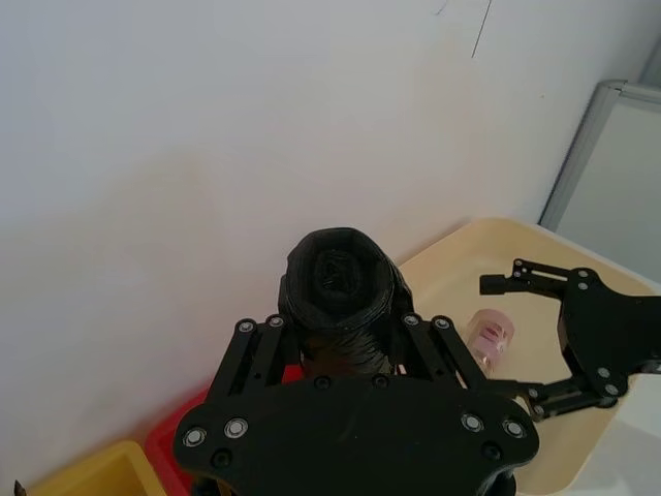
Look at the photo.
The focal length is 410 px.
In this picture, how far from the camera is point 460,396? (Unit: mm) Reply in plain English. Maybe 111 millimetres.
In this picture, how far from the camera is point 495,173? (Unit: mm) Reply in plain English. Maybe 606 millimetres.
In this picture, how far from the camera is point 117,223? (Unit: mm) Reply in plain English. Maybe 243 millimetres.
